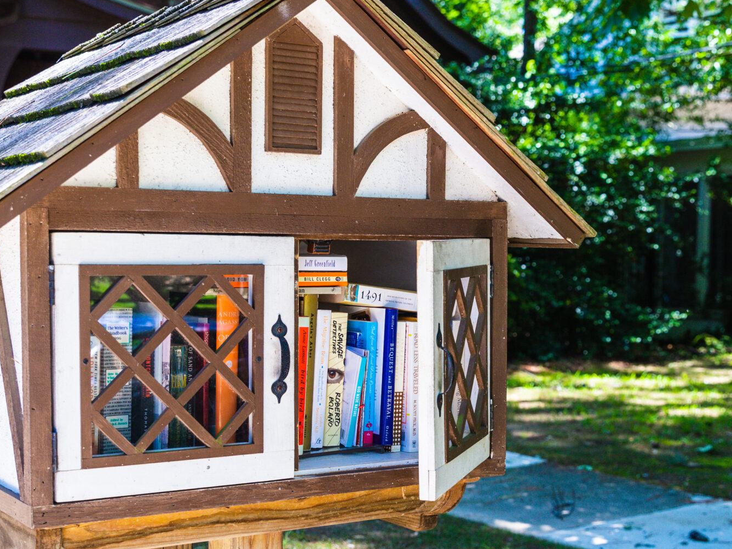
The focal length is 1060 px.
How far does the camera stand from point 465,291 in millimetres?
2429

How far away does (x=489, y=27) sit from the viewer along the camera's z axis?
74.5 ft

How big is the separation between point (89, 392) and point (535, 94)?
12573mm

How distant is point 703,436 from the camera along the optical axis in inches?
355

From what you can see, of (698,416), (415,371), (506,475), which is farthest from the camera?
(698,416)

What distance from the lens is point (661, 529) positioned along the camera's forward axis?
6132 millimetres

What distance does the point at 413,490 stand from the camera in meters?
2.37

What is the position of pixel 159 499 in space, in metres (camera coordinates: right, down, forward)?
(-0.40, 0.43, 2.04)

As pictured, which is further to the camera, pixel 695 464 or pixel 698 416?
pixel 698 416

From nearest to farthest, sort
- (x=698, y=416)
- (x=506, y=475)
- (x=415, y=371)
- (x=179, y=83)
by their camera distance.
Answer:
(x=179, y=83) → (x=415, y=371) → (x=506, y=475) → (x=698, y=416)

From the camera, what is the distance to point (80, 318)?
77.6 inches

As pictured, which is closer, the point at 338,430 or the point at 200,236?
the point at 200,236

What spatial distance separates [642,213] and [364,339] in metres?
13.2

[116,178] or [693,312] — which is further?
[693,312]

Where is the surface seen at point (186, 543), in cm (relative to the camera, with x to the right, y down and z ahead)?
(-38, 58, 226)

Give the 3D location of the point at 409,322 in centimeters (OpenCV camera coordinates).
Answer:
(10, 11, 251)

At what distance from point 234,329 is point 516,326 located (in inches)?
477

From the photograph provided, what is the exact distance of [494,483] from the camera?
7397mm

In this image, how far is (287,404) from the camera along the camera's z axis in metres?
2.17

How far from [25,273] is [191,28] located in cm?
61

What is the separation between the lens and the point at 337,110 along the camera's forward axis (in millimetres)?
2247

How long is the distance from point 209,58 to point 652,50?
14.8 m

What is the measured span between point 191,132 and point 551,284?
40.5 ft
